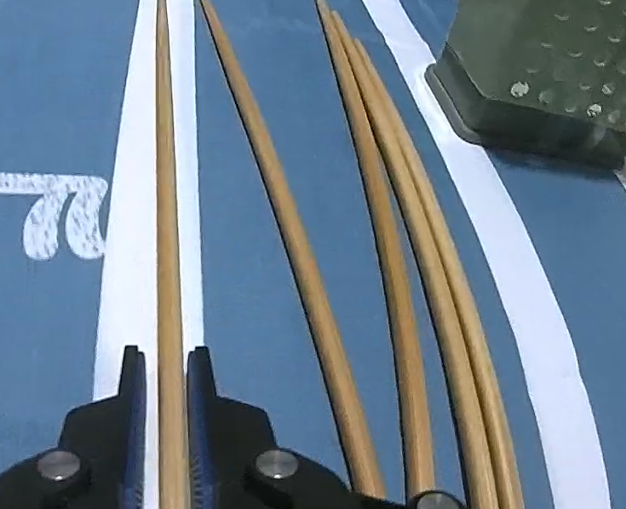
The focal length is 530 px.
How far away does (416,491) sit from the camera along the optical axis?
124 mm

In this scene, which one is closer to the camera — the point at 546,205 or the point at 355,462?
the point at 355,462

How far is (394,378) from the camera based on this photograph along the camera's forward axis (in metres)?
0.146

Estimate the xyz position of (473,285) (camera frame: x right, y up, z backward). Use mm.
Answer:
(57, -11, -176)

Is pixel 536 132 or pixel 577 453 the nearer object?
pixel 577 453

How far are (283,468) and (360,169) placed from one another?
0.135m

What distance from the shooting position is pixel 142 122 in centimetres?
17.9

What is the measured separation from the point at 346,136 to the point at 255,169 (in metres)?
0.046

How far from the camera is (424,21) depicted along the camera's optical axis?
301 mm

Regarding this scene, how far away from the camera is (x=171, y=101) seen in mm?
190

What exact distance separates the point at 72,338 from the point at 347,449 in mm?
77

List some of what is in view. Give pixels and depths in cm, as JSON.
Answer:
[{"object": "wooden chopstick", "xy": [167, 193], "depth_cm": 16.1}, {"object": "green perforated utensil holder", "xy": [584, 23], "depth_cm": 18.5}]

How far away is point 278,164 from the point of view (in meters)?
0.181

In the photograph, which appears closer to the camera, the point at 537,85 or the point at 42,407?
the point at 42,407

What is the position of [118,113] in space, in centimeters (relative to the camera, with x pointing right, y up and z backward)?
(-7.0, 5.2, -17.8)

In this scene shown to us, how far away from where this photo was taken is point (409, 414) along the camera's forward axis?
0.137 meters

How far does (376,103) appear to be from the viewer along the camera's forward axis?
0.710 feet

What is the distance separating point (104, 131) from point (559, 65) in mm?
193
